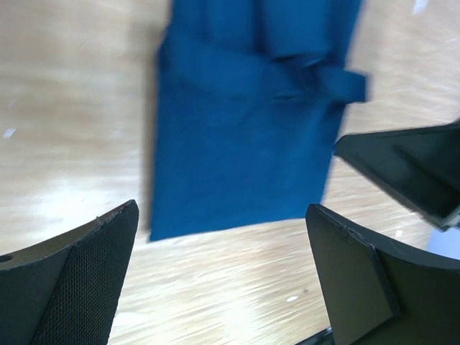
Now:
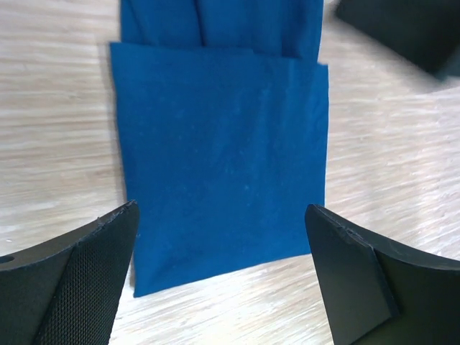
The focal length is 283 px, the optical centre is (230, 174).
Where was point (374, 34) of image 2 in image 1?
moved
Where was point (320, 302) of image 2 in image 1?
[298, 251]
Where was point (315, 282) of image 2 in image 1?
[299, 232]
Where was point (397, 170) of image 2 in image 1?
hidden
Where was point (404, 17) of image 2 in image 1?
out of view
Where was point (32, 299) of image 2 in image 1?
on the gripper
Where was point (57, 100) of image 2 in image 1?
out of view
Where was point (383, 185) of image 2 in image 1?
hidden
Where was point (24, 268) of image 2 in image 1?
on the gripper
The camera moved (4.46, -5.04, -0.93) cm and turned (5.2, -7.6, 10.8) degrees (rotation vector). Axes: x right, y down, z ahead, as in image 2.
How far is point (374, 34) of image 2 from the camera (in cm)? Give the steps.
In image 1: it moved, so can't triangulate
Depth by eye ≈ 14.4 cm
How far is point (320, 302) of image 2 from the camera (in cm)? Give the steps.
In image 1: (298, 251)
Lens distortion: small
Corrected for the turn = (298, 251) rotated by (-5.2, 7.6, -10.8) degrees = (359, 264)
Parallax in x = 359 − 320 = 39 px
Pixels from centre = 359 − 230 = 129 px
Depth = (focal length × move right − pixels from centre × move ahead) / parallax = (283 × 4.46 − 129 × (-0.93)) / 39 = (1262.18 − (-119.97)) / 39 = 1382.15 / 39 = 35.4 cm
